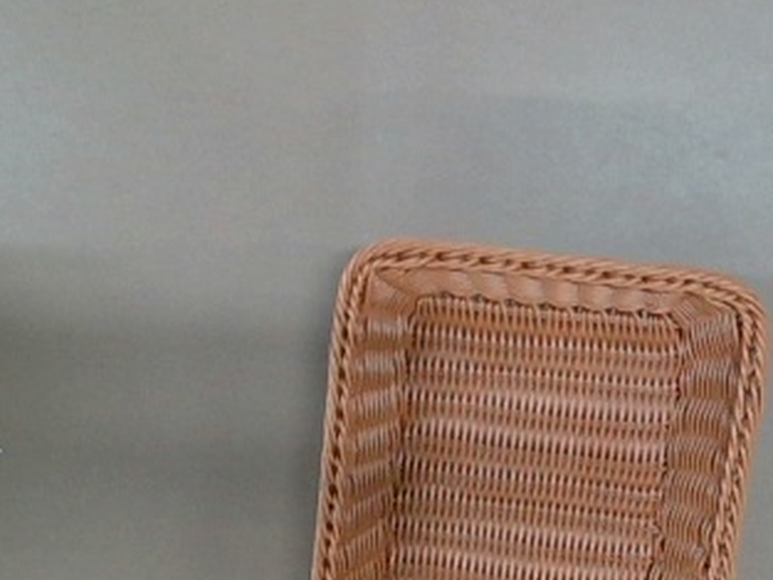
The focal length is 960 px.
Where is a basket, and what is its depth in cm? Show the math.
Position in the image: (542, 415)
Endpoints: (319, 512), (732, 555)
Apparent size = √((732 - 319)² + (555 - 512)²) = 415 px
Real size ≈ 24.1 cm
Distance = focal length × real size / apparent size = 960 × 24.1 / 415 = 55.7 cm
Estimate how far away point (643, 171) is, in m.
0.587
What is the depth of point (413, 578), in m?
0.619
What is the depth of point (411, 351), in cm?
59.9
